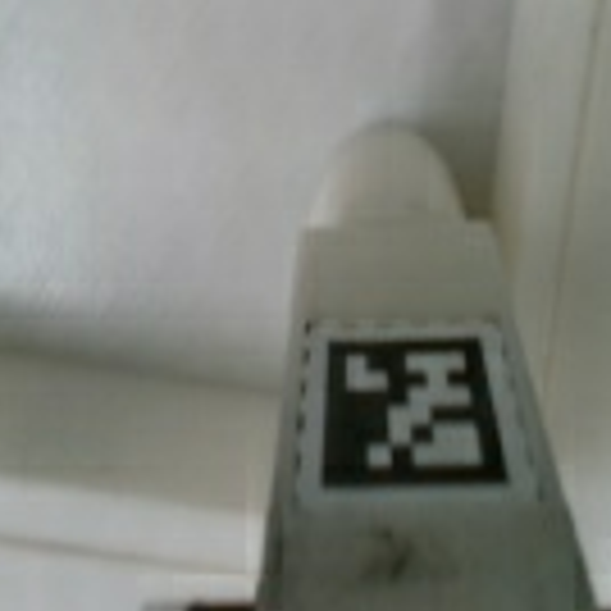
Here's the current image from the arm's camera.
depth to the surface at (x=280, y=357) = 15.1 centimeters.
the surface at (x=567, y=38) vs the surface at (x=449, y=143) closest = The surface at (x=567, y=38).
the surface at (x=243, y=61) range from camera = 13.7 centimeters.
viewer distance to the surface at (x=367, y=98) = 13.7 centimeters.
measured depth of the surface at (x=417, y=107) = 13.7 centimeters.
